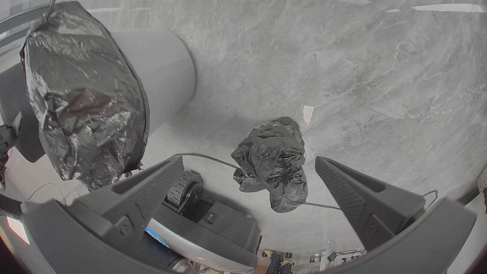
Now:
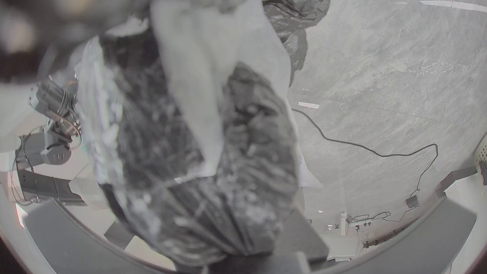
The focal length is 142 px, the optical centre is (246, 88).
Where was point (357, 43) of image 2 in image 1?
[309, 77]
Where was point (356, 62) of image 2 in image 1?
[310, 110]
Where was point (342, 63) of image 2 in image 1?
[284, 111]
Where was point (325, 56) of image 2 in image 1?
[254, 100]
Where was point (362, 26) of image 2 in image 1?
[317, 44]
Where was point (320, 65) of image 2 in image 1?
[250, 114]
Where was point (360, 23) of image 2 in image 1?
[312, 38]
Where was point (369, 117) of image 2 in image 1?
hidden
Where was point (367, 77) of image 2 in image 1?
[333, 131]
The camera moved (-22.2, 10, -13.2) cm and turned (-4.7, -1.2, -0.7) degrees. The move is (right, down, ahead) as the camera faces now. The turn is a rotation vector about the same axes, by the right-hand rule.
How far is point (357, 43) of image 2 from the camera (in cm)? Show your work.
Same point in image 1: (309, 77)
Lens distortion: too large to triangulate
Estimated depth ≈ 34.1 cm
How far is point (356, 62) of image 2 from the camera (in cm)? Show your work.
Same point in image 1: (310, 110)
Lens distortion: too large to triangulate
Estimated depth ≈ 36.7 cm
